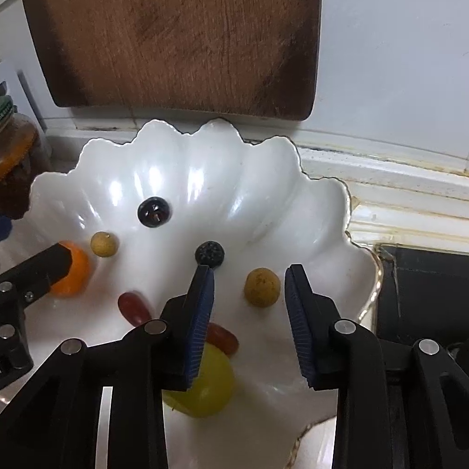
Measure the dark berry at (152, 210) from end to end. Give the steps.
Physical size ≈ 2.6 cm
Endpoints: (148, 198), (159, 225)
Apparent size = sqrt((159 - 148)^2 + (225 - 198)^2) = 29 px
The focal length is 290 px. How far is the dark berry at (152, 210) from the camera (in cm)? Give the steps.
Distance from the camera = focal length * physical size / apparent size = 290 * 2.6 / 29 = 26.0 cm
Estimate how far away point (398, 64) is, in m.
0.176
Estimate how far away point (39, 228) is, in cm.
20.6
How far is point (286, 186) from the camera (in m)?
0.224
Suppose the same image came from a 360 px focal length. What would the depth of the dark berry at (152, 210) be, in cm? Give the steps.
Distance from the camera = focal length * physical size / apparent size = 360 * 2.6 / 29 = 32.3 cm
